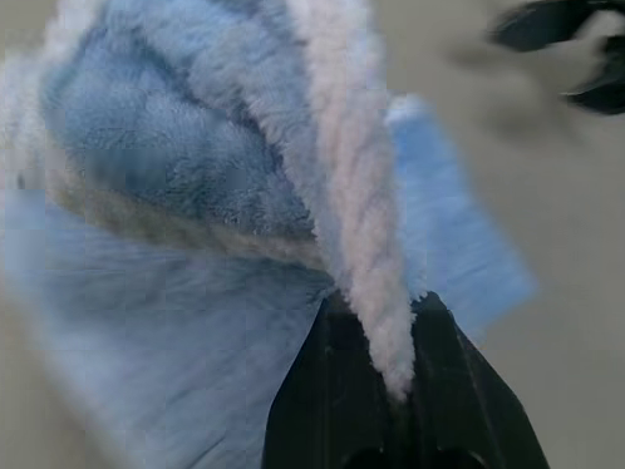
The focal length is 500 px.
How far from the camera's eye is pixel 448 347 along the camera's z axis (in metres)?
0.07

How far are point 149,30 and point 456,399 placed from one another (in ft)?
0.26

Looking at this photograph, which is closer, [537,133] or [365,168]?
[365,168]

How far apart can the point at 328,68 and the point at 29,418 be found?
129 millimetres

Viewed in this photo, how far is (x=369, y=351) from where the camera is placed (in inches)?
2.61

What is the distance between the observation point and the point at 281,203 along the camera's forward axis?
0.289ft

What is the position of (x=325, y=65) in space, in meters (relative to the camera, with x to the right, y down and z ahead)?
(0.002, -0.024, 0.070)

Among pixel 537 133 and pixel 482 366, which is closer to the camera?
pixel 482 366

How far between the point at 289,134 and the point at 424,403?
41 mm

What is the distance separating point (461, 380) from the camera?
64 mm

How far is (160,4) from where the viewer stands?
0.292 feet

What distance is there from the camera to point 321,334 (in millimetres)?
68

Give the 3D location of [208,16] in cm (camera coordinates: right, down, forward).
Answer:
(-1.7, -3.7, 8.5)

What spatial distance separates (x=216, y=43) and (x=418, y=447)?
0.07 metres

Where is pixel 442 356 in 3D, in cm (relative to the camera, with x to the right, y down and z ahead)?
(1.8, 1.7, 6.6)

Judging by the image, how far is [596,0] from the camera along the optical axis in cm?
29.2

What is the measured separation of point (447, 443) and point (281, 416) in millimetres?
20

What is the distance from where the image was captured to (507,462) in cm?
5.7

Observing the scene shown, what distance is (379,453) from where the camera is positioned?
57mm
